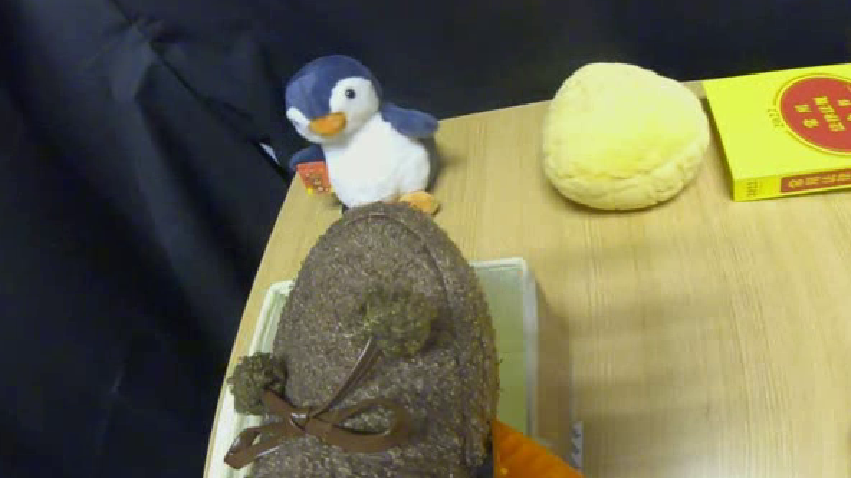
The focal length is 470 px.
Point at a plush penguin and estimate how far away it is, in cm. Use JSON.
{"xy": [374, 137], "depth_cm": 50.2}
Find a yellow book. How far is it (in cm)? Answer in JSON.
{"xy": [821, 125], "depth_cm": 39.6}
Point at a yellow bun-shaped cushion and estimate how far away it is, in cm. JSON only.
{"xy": [623, 122], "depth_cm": 40.3}
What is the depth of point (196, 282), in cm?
84.3
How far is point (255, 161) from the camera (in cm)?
91.3
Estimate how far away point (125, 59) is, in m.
0.652
